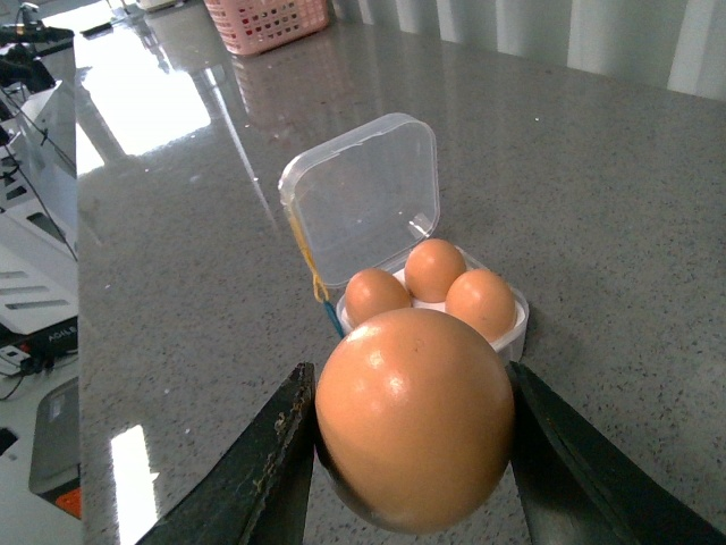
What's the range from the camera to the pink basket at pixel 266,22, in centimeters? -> I'd estimate 98.7 centimeters.
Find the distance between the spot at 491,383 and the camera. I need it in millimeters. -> Somewhere near 85 millimeters.
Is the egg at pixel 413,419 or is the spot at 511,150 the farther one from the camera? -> That's the spot at 511,150.
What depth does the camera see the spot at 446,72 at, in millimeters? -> 685 millimeters from the camera.
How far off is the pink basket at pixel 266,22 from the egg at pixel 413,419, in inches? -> Best guess: 43.5 inches.
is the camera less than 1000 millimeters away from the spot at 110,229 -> Yep.
